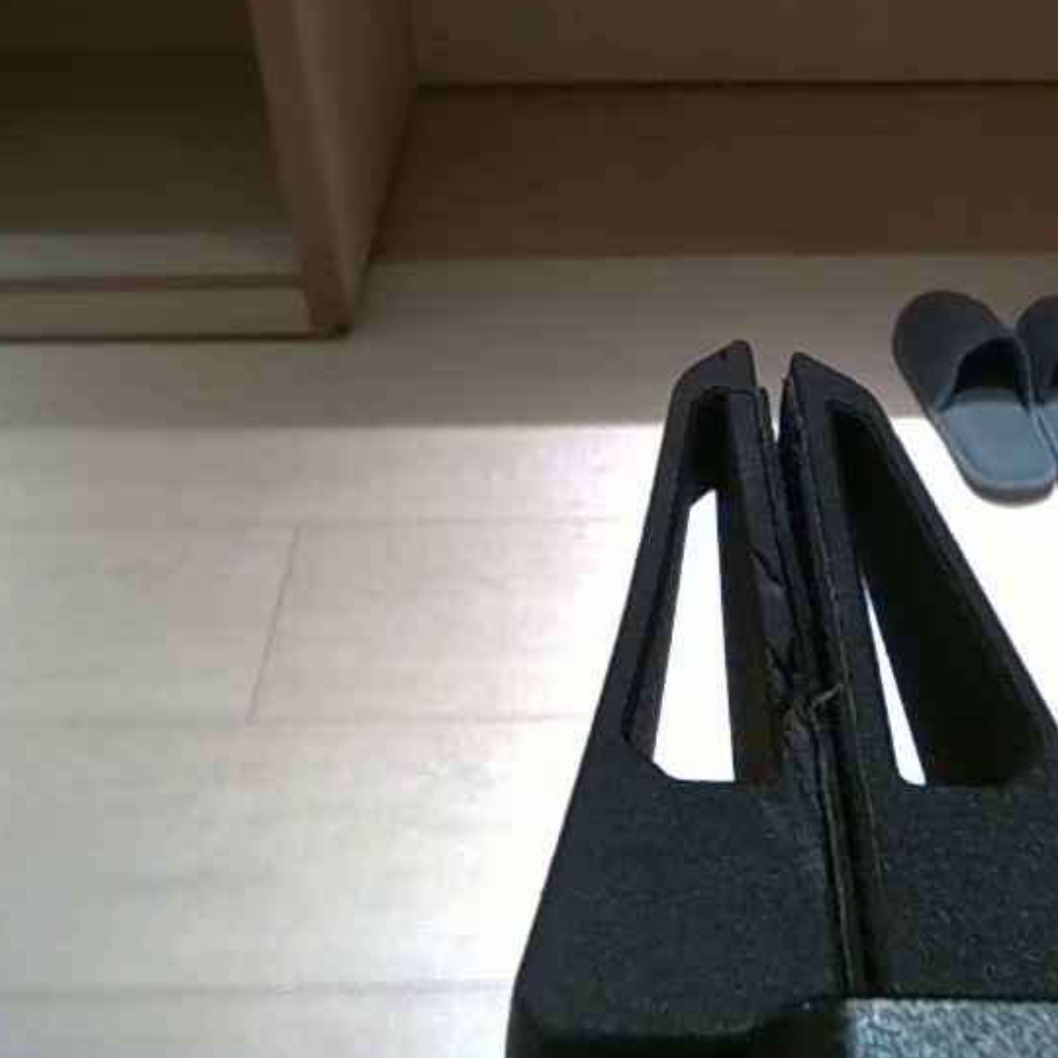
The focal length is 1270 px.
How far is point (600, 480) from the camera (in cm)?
108.2
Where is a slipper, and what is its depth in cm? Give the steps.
Pixel: (959, 357)
Opposite edges: (933, 423), (1026, 369)
Size in the image = sqrt((1026 - 933)^2 + (423 - 369)^2) = 108 px
Physical size ≈ 9.8 cm
Distance from the camera = focal length * physical size / size in the image = 1270 * 9.8 / 108 = 115.2 cm
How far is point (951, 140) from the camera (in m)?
1.53
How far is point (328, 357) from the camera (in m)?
1.20
